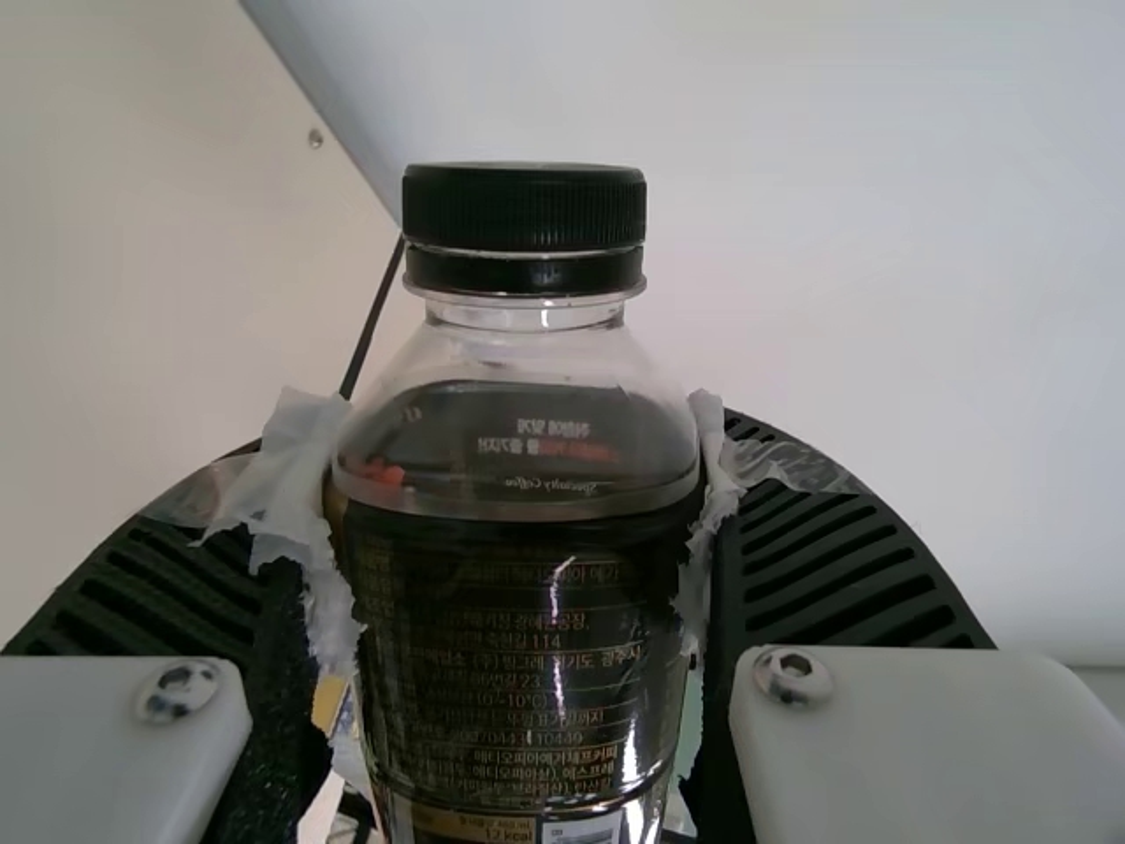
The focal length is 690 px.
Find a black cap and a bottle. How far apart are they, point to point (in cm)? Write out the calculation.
Black cap: at (533, 215), depth: about 9.3 cm
Bottle: at (514, 500), depth: about 9.0 cm
Gap across the image: about 3.8 cm
Depth gap = 9.3 - 9.0 = 0.3 cm
Straight-line distance = sqrt(gap across the image^2 + depth gap^2) = sqrt(3.8^2 + 0.3^2) = 3.8 cm
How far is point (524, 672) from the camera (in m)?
0.092
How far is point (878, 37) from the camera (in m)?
0.408
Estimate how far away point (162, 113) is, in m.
0.435
